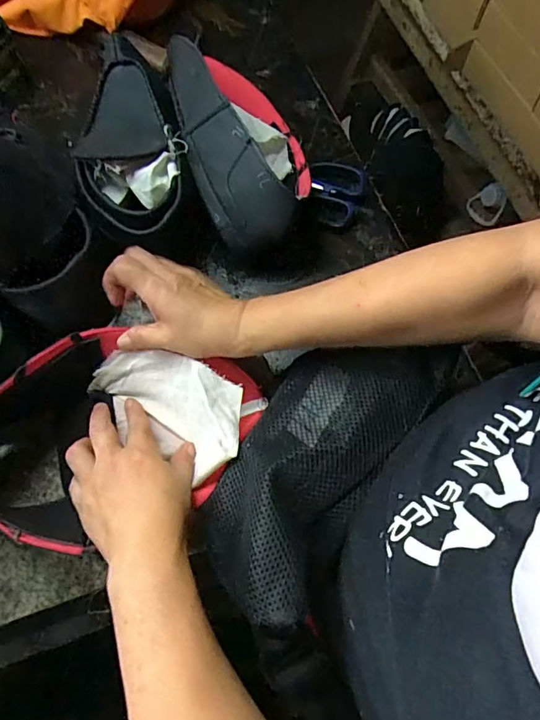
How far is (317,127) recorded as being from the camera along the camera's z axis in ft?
1.962

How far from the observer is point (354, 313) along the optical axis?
357mm

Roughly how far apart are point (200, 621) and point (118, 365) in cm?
23.4

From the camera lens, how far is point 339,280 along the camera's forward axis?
1.233 ft

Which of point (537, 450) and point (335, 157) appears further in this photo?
point (335, 157)

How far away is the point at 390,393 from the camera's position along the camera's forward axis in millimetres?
383

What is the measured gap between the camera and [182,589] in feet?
0.975

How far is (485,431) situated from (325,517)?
13.7 centimetres

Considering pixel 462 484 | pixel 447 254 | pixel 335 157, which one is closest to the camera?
pixel 462 484

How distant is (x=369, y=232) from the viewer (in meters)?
0.544

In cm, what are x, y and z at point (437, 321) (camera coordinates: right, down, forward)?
(11.6, -2.6, 34.0)

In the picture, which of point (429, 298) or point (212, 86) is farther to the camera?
point (212, 86)

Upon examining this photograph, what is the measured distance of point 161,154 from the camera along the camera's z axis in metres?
0.484

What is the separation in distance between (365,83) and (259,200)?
1.188 metres

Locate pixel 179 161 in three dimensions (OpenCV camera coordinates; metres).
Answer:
(-0.088, -0.195, 0.481)

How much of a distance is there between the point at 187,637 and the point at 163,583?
0.033 meters

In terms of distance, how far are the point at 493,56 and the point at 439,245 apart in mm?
810

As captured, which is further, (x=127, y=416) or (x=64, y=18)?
(x=64, y=18)

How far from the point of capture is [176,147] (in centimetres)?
50.1

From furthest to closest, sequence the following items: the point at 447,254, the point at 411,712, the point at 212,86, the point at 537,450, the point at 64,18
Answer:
the point at 64,18, the point at 212,86, the point at 447,254, the point at 537,450, the point at 411,712

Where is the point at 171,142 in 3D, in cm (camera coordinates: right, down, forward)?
(-10.0, -22.1, 49.9)

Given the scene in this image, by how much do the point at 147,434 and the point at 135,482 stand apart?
58mm

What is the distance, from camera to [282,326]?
380mm
